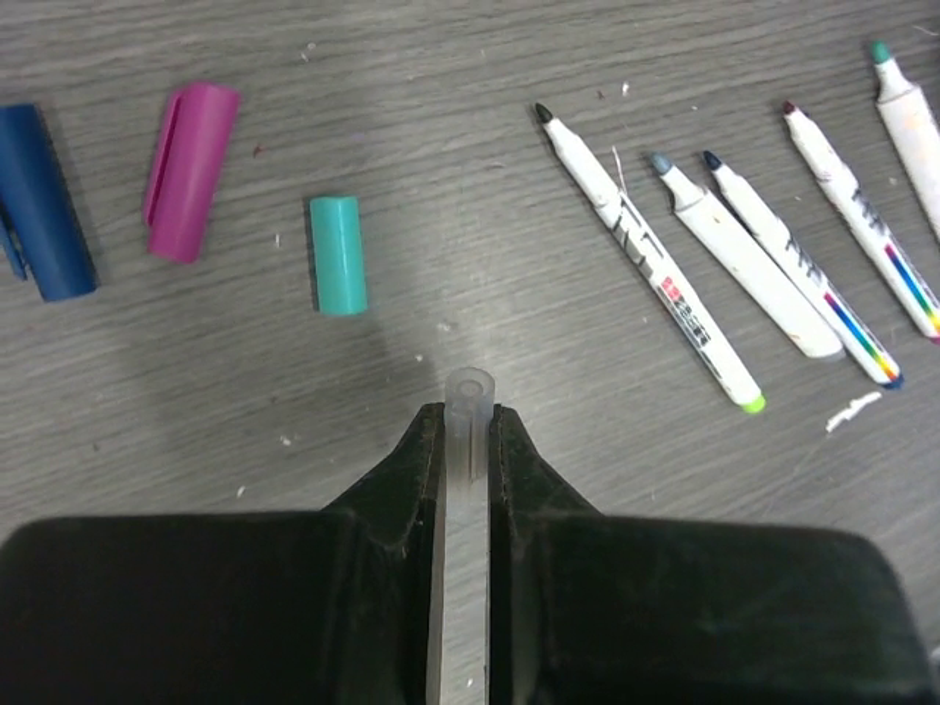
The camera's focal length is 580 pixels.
**open gripper how much for the magenta cap?
A. 1.5cm B. 2.9cm**
A

**What is the distance between the camera and the magenta cap?
A. 21.6cm B. 7.8cm C. 13.0cm**
C

**How long is the magenta cap?
A. 4.1cm B. 2.7cm C. 6.1cm**
A

